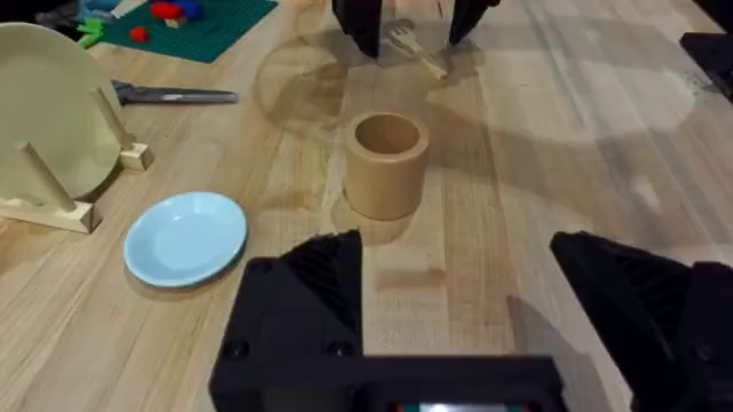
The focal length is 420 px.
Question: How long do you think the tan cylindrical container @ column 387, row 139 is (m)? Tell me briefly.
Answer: I'd say 0.076 metres.

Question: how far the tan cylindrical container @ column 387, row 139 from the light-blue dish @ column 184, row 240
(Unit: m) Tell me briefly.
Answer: My estimate is 0.159 metres.

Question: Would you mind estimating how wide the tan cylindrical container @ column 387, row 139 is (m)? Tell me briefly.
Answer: About 0.053 metres across.

